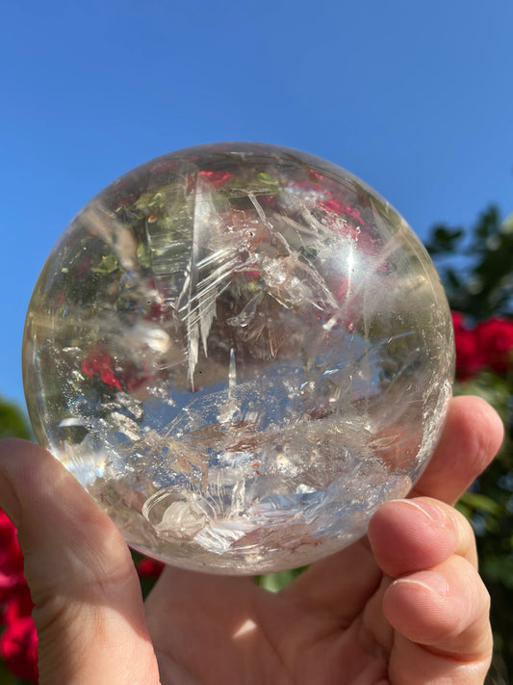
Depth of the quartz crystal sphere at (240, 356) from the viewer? 5.6 in
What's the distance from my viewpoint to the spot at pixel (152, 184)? 6.3 in
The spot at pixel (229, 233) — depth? 5.9 in
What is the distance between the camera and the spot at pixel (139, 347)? 5.7 in
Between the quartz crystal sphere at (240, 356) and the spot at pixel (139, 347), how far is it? 0.9 in
